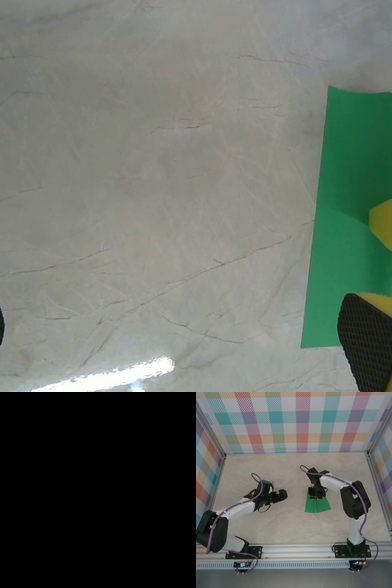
| L/R of the sheet at <361, 190> w.r.t. gripper | right |
